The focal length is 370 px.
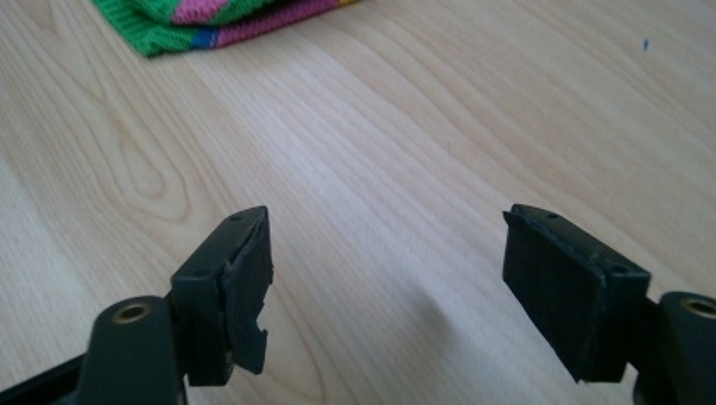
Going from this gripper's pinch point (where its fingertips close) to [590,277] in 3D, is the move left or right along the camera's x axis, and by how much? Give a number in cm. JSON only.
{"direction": "right", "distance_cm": 3.4}

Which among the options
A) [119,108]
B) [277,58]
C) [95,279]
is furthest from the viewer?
[277,58]

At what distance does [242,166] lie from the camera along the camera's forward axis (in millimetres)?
144

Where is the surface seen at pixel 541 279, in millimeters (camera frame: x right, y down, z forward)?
(41, 17, 82)

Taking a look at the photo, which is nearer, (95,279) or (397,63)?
(95,279)

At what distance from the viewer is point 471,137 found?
0.164m

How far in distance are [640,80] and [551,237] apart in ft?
0.573

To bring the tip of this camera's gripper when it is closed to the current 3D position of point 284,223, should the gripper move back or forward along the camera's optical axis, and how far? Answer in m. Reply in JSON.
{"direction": "forward", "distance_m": 0.023}

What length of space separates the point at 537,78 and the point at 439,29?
5.7 cm

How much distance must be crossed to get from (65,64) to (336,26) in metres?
0.124

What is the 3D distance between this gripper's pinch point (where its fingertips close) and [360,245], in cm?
2.6

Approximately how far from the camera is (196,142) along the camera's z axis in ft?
0.481

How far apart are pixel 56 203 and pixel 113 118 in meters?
0.040

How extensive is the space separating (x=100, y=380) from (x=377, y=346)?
0.282ft

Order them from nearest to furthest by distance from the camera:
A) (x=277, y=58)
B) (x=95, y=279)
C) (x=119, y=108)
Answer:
(x=95, y=279) < (x=119, y=108) < (x=277, y=58)

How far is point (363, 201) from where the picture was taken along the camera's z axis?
0.471ft

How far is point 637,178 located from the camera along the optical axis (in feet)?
0.536

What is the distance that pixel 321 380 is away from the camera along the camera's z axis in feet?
0.374

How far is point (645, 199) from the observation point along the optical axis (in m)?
0.159

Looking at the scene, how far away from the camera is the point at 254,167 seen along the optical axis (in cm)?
14.4

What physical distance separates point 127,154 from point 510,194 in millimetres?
154

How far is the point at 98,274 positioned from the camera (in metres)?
0.121

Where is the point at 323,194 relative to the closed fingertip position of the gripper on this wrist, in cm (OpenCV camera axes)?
(-2.2, -0.9, 3.0)

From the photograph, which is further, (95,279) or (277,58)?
(277,58)

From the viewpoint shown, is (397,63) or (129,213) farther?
(397,63)

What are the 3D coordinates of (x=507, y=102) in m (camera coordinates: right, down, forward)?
(0.072, -0.048, 0.176)

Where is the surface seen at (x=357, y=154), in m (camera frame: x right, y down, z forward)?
(0.000, -0.020, 0.153)
